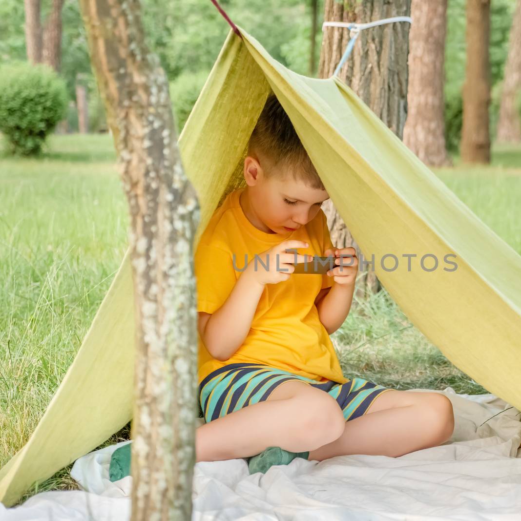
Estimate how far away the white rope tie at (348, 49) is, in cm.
327.5
